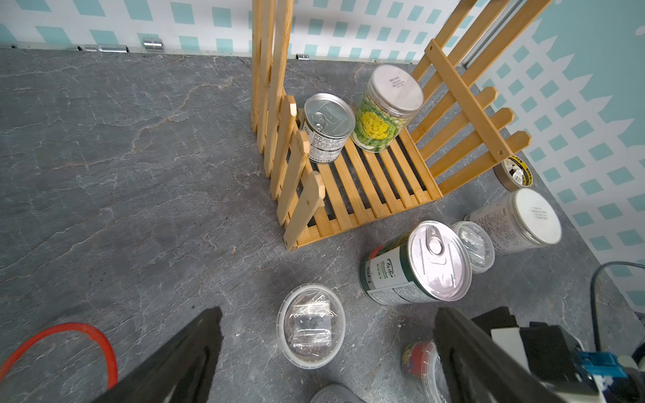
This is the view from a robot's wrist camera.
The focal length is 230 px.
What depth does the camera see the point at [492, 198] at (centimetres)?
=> Estimated at 48 centimetres.
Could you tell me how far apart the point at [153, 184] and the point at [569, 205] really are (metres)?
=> Somewhere around 0.90 metres.
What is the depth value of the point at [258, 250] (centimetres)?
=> It's 29 centimetres away.
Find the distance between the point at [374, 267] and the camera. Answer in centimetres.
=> Somewhere near 28 centimetres.
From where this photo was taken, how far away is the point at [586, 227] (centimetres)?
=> Depth: 56 centimetres.
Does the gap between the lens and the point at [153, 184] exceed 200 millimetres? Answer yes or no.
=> Yes
